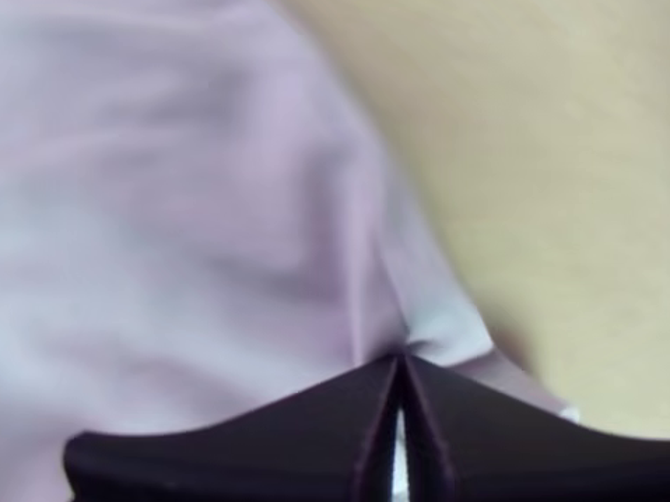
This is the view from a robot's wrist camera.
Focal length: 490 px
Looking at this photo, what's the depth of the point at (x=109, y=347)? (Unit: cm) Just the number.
11.6
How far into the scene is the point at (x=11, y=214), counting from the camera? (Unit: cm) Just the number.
11.7
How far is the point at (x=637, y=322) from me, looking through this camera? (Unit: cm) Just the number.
13.4
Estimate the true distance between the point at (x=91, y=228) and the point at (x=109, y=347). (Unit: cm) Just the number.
3.2
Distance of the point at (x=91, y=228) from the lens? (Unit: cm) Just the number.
12.0
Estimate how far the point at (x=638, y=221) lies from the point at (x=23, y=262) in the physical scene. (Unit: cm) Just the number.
19.2
